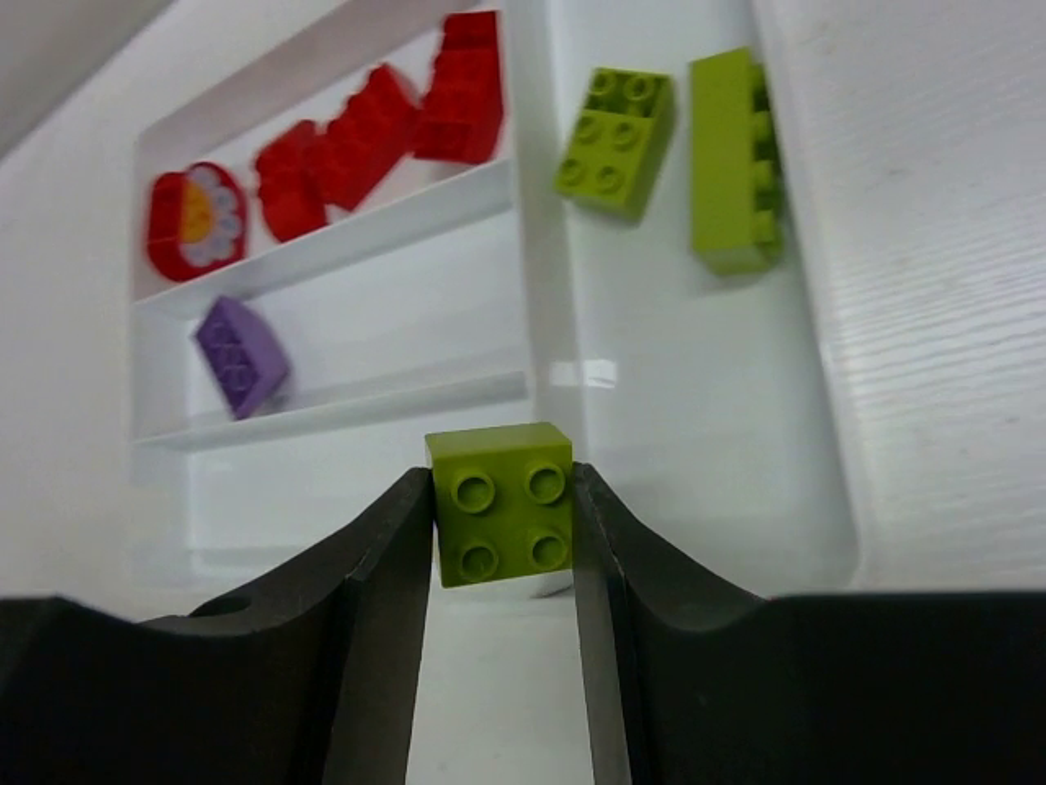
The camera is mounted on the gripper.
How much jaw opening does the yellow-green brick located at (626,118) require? 0.034 m.
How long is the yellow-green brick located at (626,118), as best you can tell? 0.048 m.
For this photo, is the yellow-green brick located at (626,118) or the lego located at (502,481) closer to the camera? The lego.
